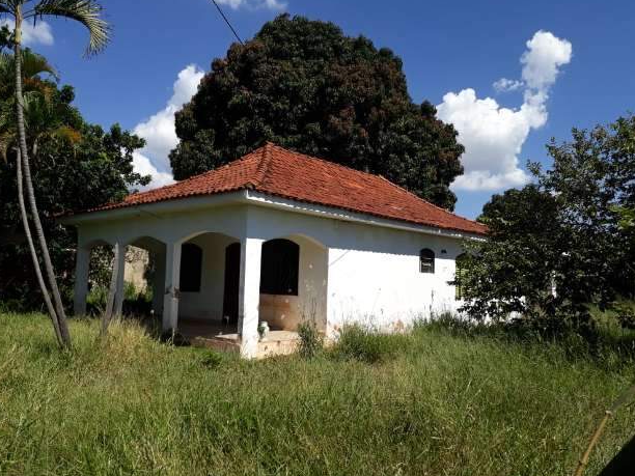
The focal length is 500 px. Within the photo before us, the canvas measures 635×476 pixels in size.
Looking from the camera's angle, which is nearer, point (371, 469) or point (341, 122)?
point (371, 469)

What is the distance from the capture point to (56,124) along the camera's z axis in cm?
899

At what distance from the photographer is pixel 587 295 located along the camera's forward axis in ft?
25.9

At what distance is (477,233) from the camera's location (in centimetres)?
1329

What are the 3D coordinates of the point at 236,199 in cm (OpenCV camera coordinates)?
(-140, -66, 856)

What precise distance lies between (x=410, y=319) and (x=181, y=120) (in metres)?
13.4

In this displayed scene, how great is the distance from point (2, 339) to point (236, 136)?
1293 centimetres

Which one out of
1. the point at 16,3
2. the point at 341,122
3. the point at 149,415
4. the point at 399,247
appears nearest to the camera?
the point at 149,415

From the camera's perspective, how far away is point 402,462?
3.18 metres

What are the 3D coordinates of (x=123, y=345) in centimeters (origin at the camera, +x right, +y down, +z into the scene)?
(-269, 150, 695)

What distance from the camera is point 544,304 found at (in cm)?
825

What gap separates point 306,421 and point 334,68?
1786 cm

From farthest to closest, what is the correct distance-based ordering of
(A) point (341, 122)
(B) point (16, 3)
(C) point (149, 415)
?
(A) point (341, 122), (B) point (16, 3), (C) point (149, 415)

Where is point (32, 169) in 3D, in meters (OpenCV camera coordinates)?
(-6.98, -1.68, 12.26)

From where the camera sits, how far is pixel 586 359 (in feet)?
19.7

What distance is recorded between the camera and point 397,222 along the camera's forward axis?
1124 cm

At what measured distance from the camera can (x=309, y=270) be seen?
10.7 m

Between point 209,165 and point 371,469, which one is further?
point 209,165

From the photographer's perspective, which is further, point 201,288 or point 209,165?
point 209,165

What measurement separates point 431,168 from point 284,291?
11127 mm

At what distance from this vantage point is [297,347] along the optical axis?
9.24 meters

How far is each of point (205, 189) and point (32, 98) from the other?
10.4 ft

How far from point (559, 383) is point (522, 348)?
134cm
